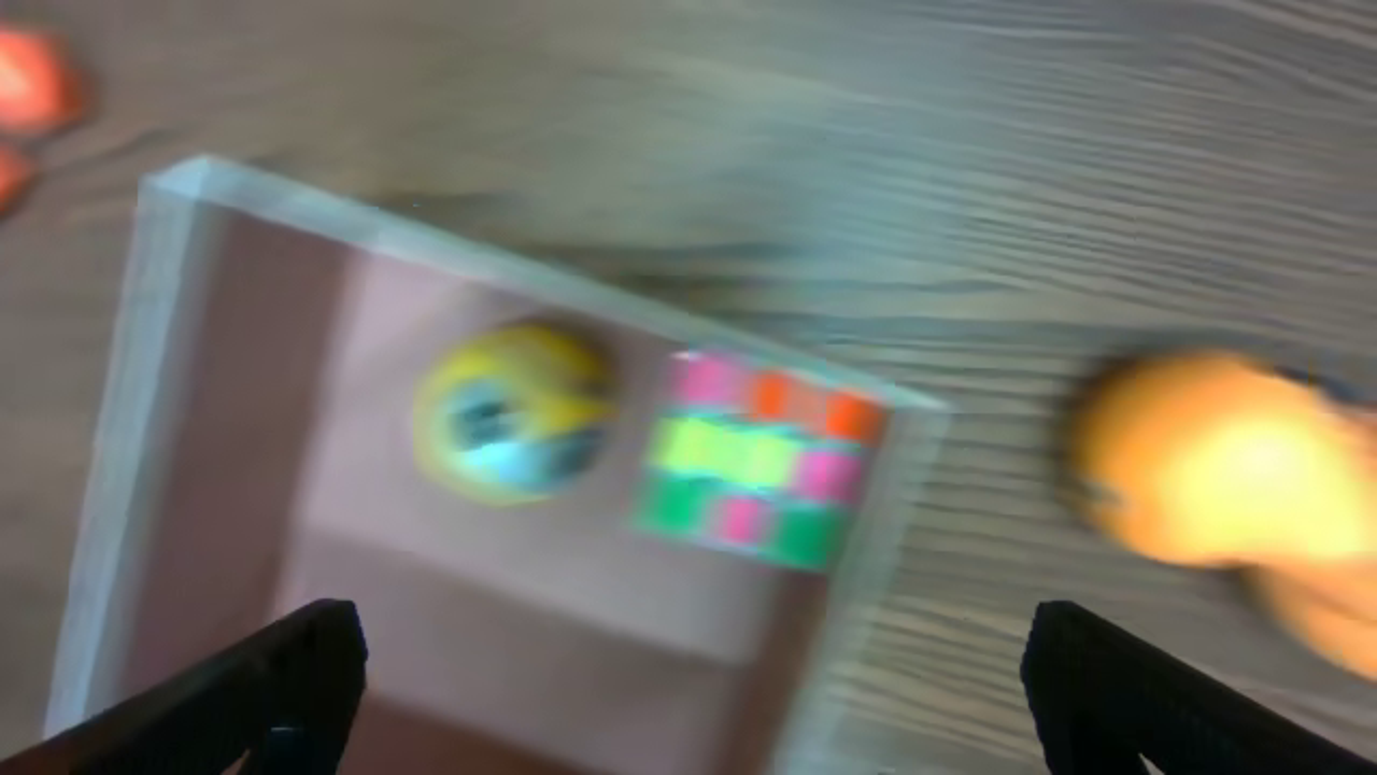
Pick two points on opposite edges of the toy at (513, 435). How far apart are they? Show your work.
True size ~ 5.8 cm
Edge pixels: (513, 326), (513, 502)
Size in the image = 502 - 326 = 176 px
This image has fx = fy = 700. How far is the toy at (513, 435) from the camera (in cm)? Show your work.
Distance from the camera = focal length * true size / size in the image = 700 * 5.8 / 176 = 23.1 cm
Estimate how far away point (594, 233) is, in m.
0.252
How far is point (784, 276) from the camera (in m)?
0.249
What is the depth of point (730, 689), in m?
0.270
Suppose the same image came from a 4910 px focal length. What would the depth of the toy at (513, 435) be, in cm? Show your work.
Distance from the camera = focal length * true size / size in the image = 4910 * 5.8 / 176 = 161.8 cm
